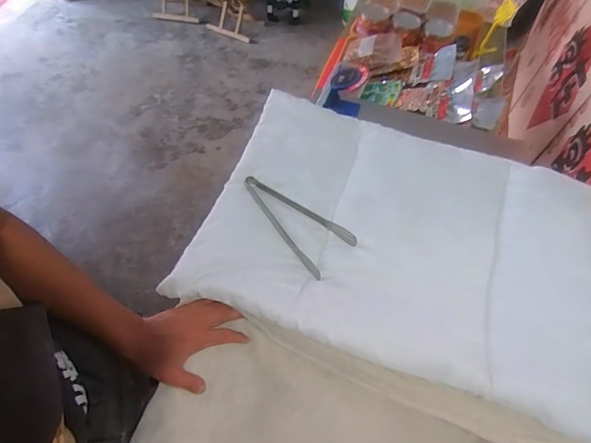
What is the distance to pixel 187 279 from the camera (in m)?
0.632

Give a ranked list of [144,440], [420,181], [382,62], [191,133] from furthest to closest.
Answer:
1. [191,133]
2. [382,62]
3. [420,181]
4. [144,440]

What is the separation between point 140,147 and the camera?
2.115 metres

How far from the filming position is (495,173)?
795mm

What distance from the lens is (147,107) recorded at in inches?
90.32

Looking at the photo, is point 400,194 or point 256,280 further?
point 400,194

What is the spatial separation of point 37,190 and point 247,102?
1.218 metres

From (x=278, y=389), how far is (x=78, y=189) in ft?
5.740

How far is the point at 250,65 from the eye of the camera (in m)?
2.507

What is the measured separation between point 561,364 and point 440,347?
0.181m

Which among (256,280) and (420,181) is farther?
(420,181)

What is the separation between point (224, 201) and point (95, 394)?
1.269 ft

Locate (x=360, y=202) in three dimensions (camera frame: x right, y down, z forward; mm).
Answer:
(123, -36, 744)

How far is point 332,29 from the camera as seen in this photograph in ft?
8.633

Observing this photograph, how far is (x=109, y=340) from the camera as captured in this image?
53.4 cm

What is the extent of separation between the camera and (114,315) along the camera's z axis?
1.819 ft

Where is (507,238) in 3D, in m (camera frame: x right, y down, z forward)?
(0.390, 0.031, 0.720)

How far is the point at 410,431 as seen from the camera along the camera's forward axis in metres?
0.616

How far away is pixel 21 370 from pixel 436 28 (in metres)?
1.489

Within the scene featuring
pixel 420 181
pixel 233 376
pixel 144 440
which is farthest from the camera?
pixel 420 181

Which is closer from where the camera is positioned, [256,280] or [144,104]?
[256,280]

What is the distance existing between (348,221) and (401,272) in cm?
13.2

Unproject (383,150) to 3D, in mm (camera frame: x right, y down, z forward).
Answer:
(182, -146, 807)
